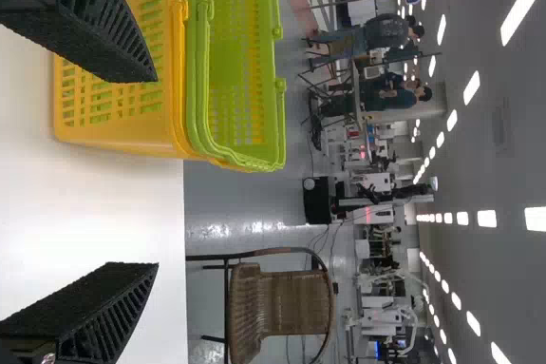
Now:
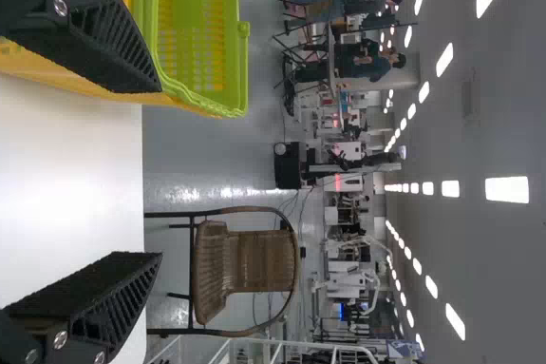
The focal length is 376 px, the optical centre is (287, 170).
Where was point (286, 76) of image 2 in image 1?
[312, 112]
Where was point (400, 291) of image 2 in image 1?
[439, 327]
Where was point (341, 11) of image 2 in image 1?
[364, 47]
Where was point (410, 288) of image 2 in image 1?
[450, 324]
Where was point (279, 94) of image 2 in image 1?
[306, 129]
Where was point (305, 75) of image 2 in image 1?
[331, 109]
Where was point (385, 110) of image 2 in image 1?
[413, 139]
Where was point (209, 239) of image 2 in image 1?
[243, 282]
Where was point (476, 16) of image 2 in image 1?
[501, 44]
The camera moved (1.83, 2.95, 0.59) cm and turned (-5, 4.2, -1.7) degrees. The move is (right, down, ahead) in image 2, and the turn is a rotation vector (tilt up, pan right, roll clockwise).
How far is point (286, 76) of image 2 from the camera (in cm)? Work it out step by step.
Match in image 1: (312, 112)
Lens distortion: small
Without the rotation = (312, 112) rotated by (5, -4.2, 1.7) degrees = (287, 78)
Parallax in y = 78 − 76 = 2 px, too small to triangulate
Estimated depth ≈ 528.9 cm
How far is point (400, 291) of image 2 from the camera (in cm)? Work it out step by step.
Match in image 1: (439, 327)
Lens distortion: small
Without the rotation = (439, 327) rotated by (5, -4.2, 1.7) degrees = (400, 290)
Parallax in y = 290 − 291 = -1 px, too small to triangulate
Estimated depth ≈ 804.3 cm
